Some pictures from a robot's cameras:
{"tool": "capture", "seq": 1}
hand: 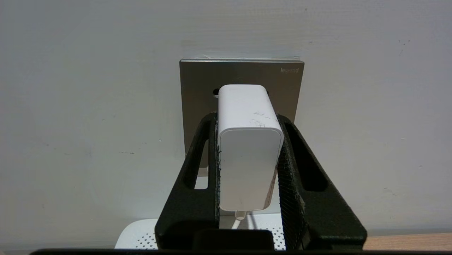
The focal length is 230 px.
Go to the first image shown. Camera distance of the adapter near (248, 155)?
~11.8 cm
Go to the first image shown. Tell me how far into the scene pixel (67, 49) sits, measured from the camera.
~15.8 cm
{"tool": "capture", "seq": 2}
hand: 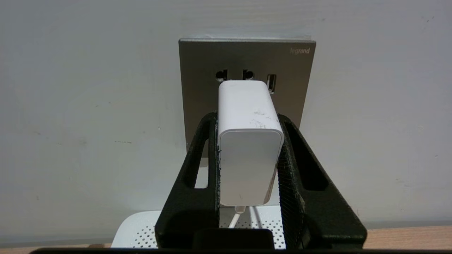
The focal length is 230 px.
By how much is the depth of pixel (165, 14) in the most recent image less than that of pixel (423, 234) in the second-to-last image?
12.7 cm
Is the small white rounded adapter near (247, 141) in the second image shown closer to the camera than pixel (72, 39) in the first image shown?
yes
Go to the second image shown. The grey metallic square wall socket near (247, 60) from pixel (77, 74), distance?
~11.8 cm
